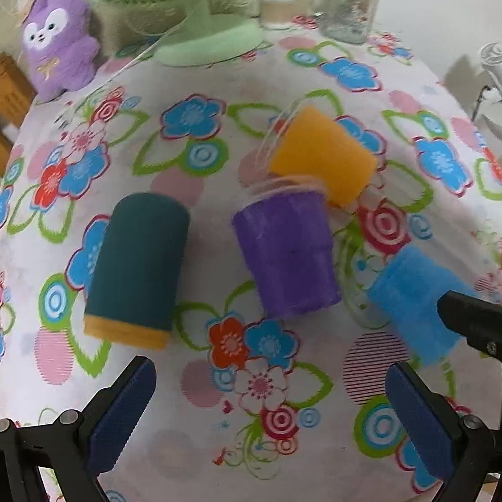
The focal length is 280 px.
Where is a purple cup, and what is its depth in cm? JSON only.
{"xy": [282, 228], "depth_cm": 16.0}
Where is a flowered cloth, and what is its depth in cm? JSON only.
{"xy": [269, 431], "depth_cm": 19.0}
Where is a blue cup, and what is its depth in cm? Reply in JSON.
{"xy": [412, 283], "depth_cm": 16.5}
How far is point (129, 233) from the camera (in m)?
0.17
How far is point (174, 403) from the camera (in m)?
0.19
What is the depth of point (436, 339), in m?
0.16
